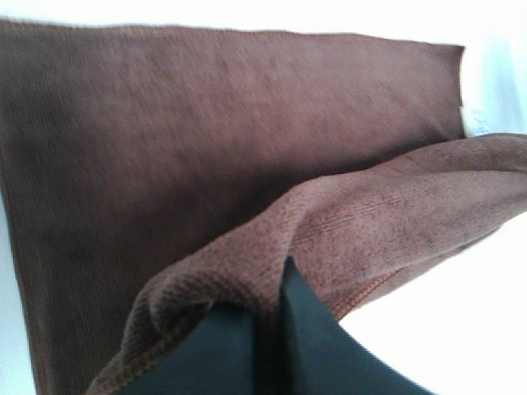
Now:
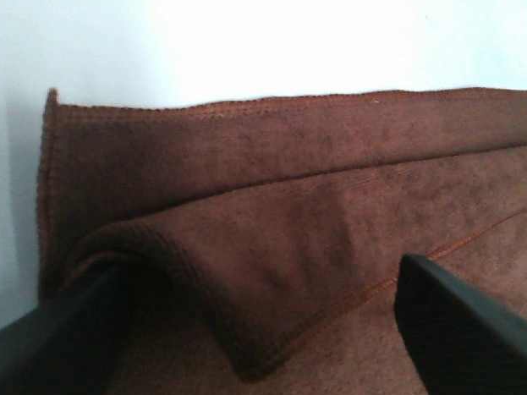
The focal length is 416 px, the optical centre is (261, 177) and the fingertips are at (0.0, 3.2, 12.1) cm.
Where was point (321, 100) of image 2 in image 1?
[218, 33]
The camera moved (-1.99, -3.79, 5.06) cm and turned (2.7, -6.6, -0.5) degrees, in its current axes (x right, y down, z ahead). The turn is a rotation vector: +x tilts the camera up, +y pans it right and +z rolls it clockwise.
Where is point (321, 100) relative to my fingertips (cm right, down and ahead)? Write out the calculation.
Same point in image 1: (218, 33)
Lens distortion: small
Corrected for the turn = (218, 33) rotated by (-2.7, 6.6, 0.5) degrees = (268, 55)
Shift in x = 268 − 321 = -53 px
Pixels from centre = 268 − 261 = 7 px
Depth = (focal length × move right − pixels from centre × move ahead) ÷ shift = (416 × (-1.99) − 7 × 5.06) ÷ (-53) = (-827.84 − 35.42) ÷ (-53) = -863.26 ÷ (-53) = 16.3 cm
Right of the camera = (x − centre x) × depth ÷ focal length = (321 − 261) × 16.3 ÷ 416 = 2.4 cm
Down from the camera = (y − centre y) × depth ÷ focal length = (100 − 177) × 16.3 ÷ 416 = -3.0 cm
From the fingertips = (right, down, depth) − fingertips = (2.4, -3.0, 16.3) − (0.0, 3.2, 12.1) = (2.4, -6.2, 4.2) cm
Would the fingertips close on that exact spot? no
